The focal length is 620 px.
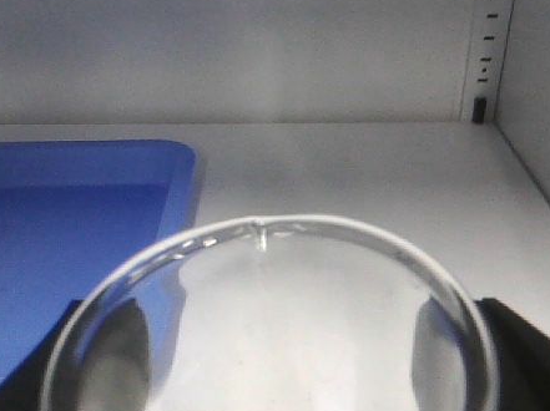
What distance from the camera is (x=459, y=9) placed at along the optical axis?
0.556 meters

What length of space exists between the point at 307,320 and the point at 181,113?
520 mm

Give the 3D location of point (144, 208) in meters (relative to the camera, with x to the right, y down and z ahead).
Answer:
(-0.098, 0.002, 0.468)

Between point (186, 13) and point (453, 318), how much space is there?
516 millimetres

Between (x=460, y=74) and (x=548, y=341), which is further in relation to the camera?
(x=460, y=74)

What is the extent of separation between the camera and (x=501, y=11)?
0.551 meters

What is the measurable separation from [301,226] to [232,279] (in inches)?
0.63

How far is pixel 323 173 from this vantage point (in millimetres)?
519

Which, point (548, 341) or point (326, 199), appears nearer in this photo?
point (548, 341)

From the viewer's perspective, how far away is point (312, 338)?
0.120 meters

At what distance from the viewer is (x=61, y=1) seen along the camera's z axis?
0.564 m

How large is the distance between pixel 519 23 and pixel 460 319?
1.644 ft

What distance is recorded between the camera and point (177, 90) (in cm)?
60.3

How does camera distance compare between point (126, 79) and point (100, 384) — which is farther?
point (126, 79)

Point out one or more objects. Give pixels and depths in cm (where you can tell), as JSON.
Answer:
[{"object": "blue tray", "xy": [24, 252], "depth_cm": 42.2}, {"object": "peg-hole strip", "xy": [493, 14], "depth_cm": 55.3}, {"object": "beaker", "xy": [273, 364]}]

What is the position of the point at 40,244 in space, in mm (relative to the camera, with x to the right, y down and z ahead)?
(-160, 27, 429)

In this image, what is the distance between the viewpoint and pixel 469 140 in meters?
0.571

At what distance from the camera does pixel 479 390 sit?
8.7 centimetres
